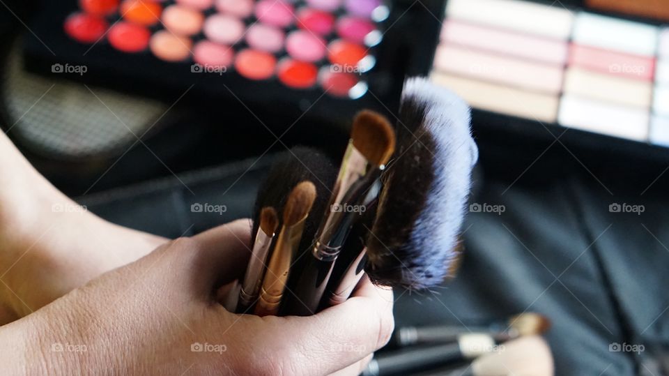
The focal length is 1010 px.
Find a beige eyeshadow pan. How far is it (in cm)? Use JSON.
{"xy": [501, 97], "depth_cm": 47.9}
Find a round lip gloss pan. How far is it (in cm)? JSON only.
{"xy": [86, 27], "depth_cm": 48.6}
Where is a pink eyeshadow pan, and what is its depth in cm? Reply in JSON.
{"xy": [612, 62], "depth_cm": 48.7}
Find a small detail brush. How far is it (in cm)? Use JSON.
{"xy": [341, 203], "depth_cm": 30.1}
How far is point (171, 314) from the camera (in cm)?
32.1
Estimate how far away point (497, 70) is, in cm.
48.9
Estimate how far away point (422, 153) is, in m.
0.297
